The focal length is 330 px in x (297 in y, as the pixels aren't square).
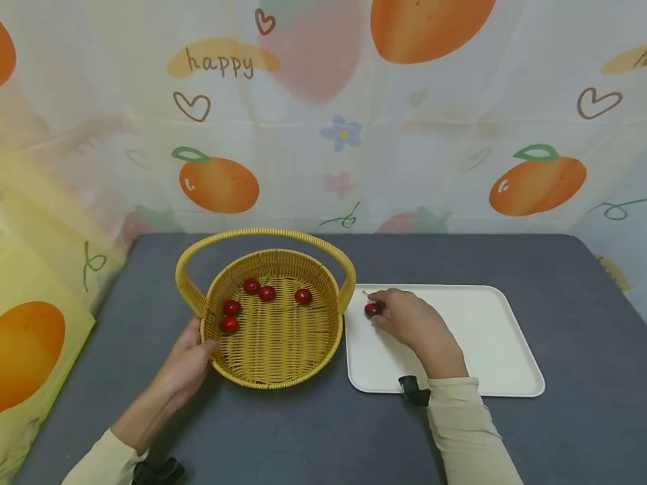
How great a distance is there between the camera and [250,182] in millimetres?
637

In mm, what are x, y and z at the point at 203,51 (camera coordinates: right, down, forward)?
(-163, -287, 431)

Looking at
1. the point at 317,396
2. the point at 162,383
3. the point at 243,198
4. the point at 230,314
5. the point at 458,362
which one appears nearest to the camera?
the point at 162,383

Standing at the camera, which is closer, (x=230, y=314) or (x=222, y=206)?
(x=230, y=314)

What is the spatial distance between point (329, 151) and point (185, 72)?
256mm

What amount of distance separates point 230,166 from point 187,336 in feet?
1.125

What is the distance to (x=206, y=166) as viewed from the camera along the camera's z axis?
0.594 metres

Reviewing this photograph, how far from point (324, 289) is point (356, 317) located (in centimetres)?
8.2

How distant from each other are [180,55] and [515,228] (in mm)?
743

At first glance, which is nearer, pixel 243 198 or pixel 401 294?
pixel 401 294

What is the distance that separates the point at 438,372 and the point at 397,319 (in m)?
0.094

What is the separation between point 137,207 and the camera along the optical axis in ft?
2.278

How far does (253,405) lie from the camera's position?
493 millimetres

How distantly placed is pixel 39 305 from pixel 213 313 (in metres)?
0.242

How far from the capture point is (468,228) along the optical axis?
2.466 feet

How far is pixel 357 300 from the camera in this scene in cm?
62.2

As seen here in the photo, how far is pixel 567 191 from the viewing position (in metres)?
0.669

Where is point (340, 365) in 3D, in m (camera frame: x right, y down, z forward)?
(0.027, 0.224, 0.539)

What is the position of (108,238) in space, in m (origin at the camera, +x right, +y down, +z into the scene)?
(-0.444, -0.008, 0.642)

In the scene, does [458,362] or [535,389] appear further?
[535,389]

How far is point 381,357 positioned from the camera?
0.547 meters

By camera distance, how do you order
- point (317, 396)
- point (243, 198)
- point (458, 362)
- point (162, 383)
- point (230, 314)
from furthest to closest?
point (243, 198) > point (230, 314) > point (317, 396) > point (458, 362) > point (162, 383)

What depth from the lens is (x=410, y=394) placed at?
463 mm
